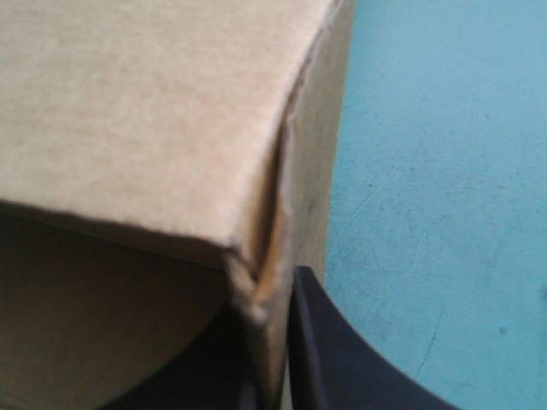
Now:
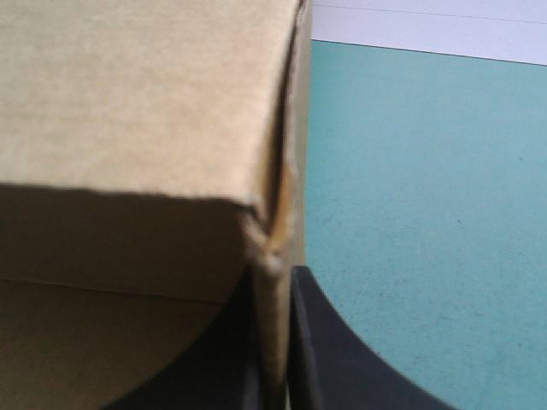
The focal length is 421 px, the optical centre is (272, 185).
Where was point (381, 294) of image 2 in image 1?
[413, 169]
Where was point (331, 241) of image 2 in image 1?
[369, 128]
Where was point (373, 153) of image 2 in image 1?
[411, 60]
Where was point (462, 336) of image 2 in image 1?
[485, 203]
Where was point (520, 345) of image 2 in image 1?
[538, 212]
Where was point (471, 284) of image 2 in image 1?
[497, 165]
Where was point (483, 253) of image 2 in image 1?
[510, 142]
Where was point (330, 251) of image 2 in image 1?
[367, 136]
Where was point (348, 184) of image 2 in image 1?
[387, 84]
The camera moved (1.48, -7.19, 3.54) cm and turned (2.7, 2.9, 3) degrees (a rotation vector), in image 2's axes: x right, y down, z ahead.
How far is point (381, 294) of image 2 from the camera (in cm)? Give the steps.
In image 1: (413, 169)
Lens distortion: small
With the camera's turn undone = (413, 169) rotated by (-2.7, -2.9, -3) degrees = (389, 182)
Disparity in y = 182 - 294 = -112 px
Pixels from centre = 182 - 185 = -3 px
Depth = (focal length * move down - pixels from centre * move ahead) / disparity = (421 * (-7.19) - (-3) * 3.54) / (-112) = (-3026.99 - (-10.62)) / (-112) = -3016.37 / (-112) = 26.9 cm
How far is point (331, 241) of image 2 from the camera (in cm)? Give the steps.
In image 1: (369, 128)
Lens distortion: small
With the camera's turn undone = (369, 128) rotated by (-2.7, -2.9, -3) degrees = (344, 144)
Disparity in y = 144 - 241 = -97 px
Pixels from centre = 144 - 185 = -41 px
Depth = (focal length * move down - pixels from centre * move ahead) / disparity = (421 * (-7.19) - (-41) * 3.54) / (-97) = (-3026.99 - (-145.14)) / (-97) = -2881.85 / (-97) = 29.7 cm
